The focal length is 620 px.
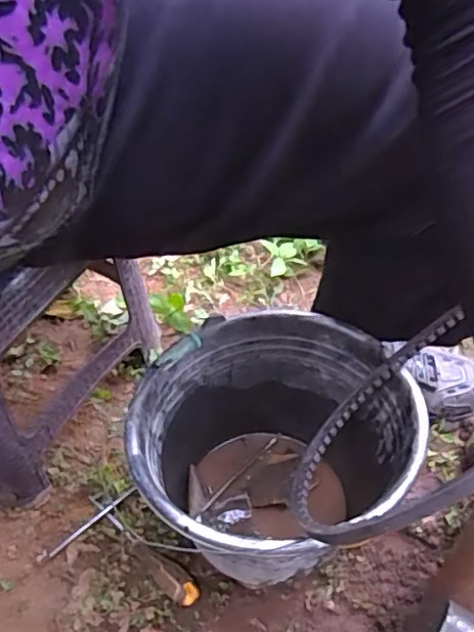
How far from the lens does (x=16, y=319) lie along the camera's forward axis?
57.6 centimetres

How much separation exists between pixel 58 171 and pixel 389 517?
1.025 feet

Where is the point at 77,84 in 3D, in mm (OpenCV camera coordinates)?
(-72, -100, 304)

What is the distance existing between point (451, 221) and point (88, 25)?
0.171 metres

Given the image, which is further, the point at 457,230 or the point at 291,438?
the point at 291,438

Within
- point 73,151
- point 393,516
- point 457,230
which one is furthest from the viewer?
point 393,516

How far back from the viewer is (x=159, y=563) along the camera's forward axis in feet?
2.163

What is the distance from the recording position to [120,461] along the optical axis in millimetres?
747

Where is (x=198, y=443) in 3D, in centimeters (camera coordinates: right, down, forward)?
(-5.2, 17.1, 79.3)

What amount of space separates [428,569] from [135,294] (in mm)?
478

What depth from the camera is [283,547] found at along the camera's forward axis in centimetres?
48.4

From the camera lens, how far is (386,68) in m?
0.401

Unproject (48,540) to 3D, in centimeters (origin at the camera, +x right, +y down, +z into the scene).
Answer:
(-22.3, 26.6, 69.1)

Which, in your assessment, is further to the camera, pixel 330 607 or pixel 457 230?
pixel 330 607

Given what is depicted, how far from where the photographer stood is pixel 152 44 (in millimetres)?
428

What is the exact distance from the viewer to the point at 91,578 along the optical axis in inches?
26.19

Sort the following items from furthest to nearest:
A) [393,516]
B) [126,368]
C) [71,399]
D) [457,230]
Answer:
1. [126,368]
2. [71,399]
3. [393,516]
4. [457,230]

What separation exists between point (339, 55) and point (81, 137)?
171 millimetres

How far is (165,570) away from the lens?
0.646 meters

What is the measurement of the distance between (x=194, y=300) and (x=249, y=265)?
10.0 centimetres

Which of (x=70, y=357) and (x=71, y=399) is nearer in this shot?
(x=71, y=399)

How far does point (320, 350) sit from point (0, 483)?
0.385m

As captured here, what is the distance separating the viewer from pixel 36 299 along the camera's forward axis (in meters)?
0.585
